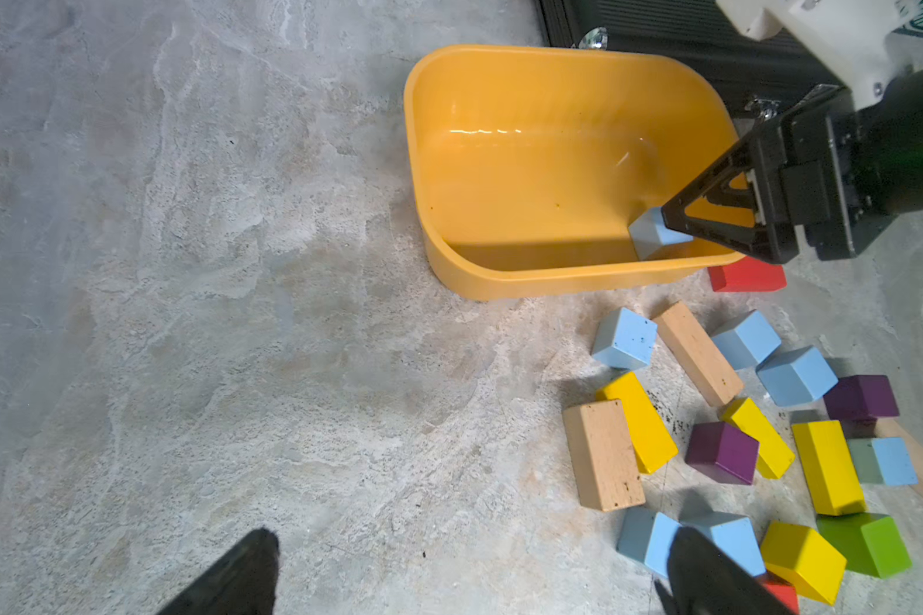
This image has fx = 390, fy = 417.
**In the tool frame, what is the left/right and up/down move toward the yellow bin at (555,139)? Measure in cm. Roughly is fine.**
7cm right, then 6cm up.

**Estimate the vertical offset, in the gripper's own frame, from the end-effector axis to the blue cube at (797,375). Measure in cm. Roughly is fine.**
8cm down.

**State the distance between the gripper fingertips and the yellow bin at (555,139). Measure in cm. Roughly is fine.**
Roughly 32cm.

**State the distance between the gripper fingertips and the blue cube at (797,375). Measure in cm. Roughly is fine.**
Roughly 31cm.

